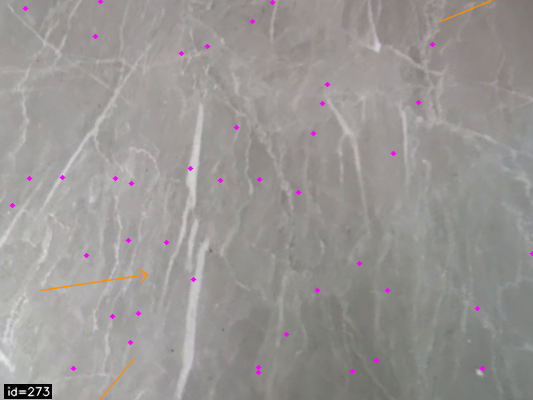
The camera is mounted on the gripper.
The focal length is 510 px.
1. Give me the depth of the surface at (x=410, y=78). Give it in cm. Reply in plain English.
Approximately 20cm.
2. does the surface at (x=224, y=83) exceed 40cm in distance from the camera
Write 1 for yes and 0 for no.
0
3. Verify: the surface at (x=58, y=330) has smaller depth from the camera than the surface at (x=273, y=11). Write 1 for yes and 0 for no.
1
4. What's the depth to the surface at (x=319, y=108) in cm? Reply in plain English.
About 18cm.
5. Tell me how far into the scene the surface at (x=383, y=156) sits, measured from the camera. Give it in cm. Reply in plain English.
It's roughly 18cm from the lens.
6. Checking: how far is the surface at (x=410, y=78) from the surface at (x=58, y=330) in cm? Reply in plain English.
Roughly 14cm in a straight line.
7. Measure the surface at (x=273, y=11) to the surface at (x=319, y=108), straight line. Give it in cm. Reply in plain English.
About 4cm.
